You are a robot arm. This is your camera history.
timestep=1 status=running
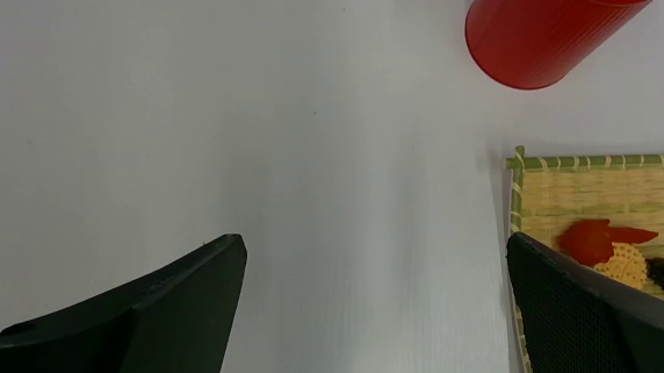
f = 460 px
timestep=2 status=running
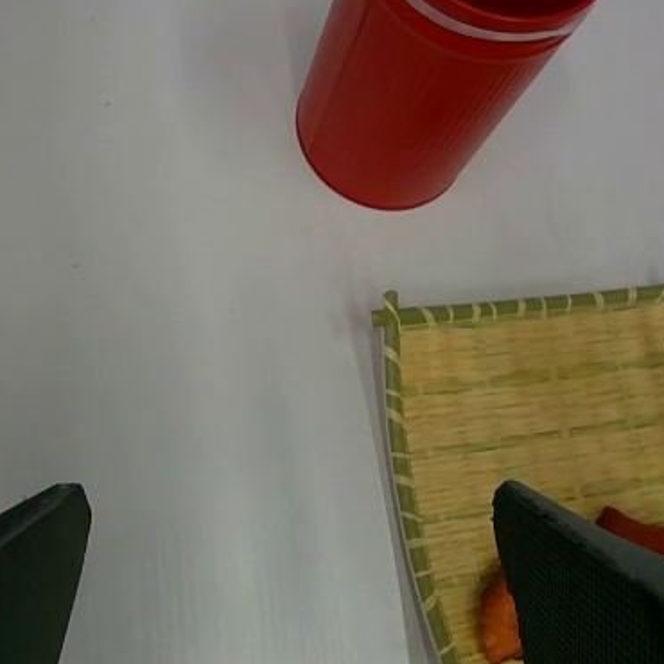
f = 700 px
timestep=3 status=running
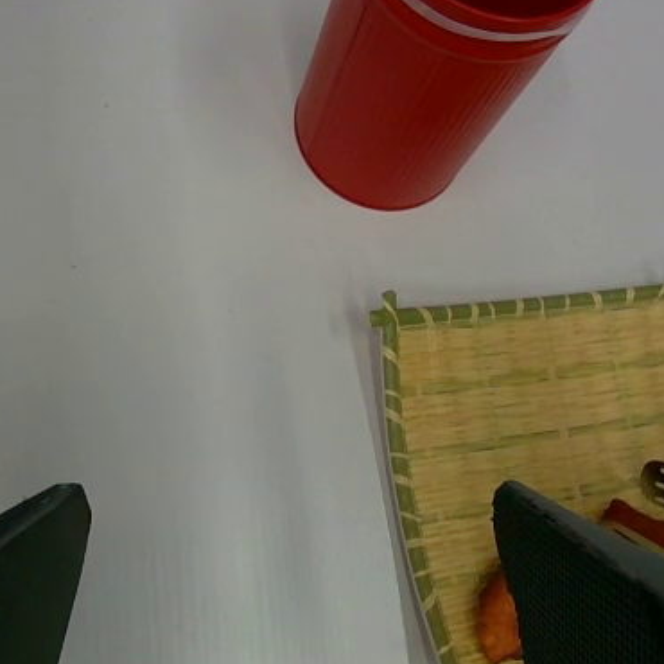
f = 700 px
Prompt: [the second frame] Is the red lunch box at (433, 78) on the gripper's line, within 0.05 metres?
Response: no

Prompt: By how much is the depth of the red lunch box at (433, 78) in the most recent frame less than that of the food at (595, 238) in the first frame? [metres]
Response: 0.052 metres

